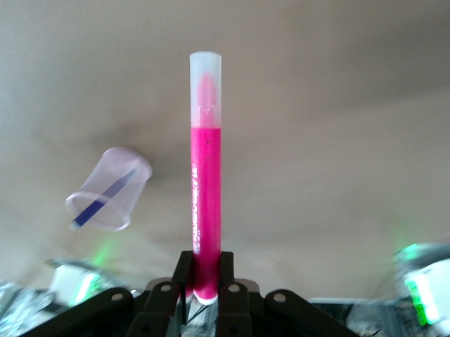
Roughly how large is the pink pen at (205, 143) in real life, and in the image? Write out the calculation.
Actual span ≈ 12.9 cm
Endpoints: (205, 52), (205, 304)
Span in pixels = 304 - 52 = 252 px
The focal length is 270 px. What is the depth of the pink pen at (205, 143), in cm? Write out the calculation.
Distance = focal length × actual span / span in pixels = 270 × 12.9 / 252 = 13.8 cm
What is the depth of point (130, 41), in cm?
29.6
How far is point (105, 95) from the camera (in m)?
0.356
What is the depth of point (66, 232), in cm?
71.1
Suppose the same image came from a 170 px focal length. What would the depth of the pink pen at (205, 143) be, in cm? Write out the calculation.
Distance = focal length × actual span / span in pixels = 170 × 12.9 / 252 = 8.7 cm
